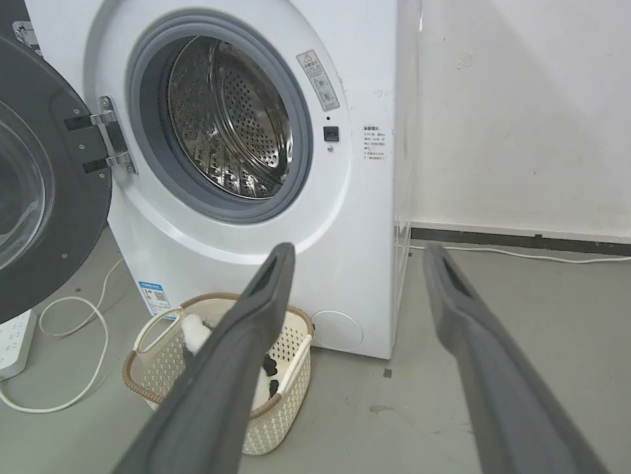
> Which is the closer of the two, the white washing machine at pixel (365, 197) or the spot at (104, 431)?
A: the spot at (104, 431)
B: the white washing machine at pixel (365, 197)
B
> Find the distance between the power strip at pixel (3, 345) and the camera.
A: 0.83 m
B: 1.47 m
C: 2.60 m
D: 4.60 m
A
> Need depth of the spot at (43, 340) from the camera.
A: 0.88 m
B: 0.55 m
A
> In terms of distance to the camera, which is greater: the spot at (181, 72) or the spot at (360, 68)?
A: the spot at (181, 72)
B: the spot at (360, 68)
A
